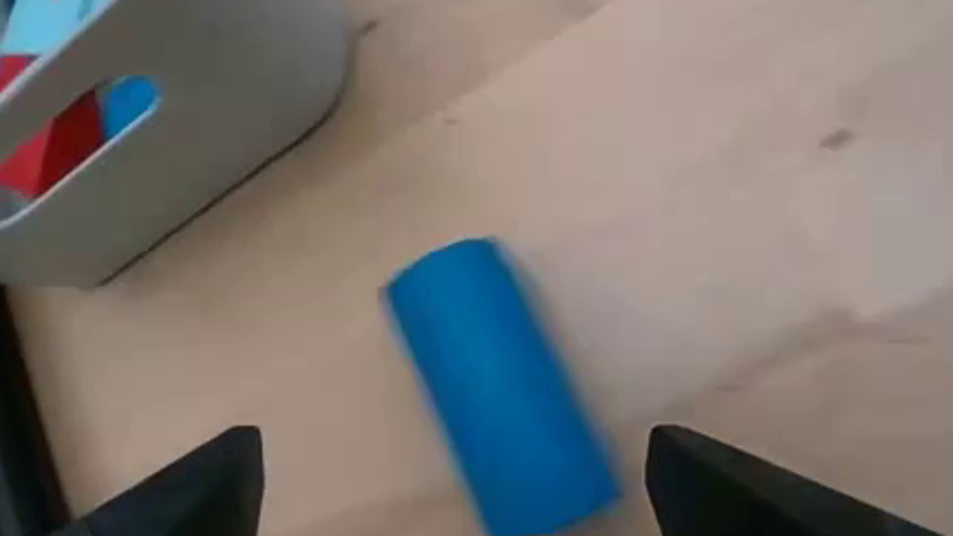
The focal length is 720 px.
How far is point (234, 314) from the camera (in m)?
0.207
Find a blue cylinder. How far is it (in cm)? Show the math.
Pixel: (526, 444)
Endpoints: (442, 250), (562, 527)
Apparent size = √((562 − 442)² + (527 − 250)²) = 302 px
True size ≈ 6.3 cm
Depth = focal length × true size ÷ apparent size = 720 × 6.3 ÷ 302 = 15.0 cm
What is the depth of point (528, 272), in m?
0.176
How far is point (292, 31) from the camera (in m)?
0.172
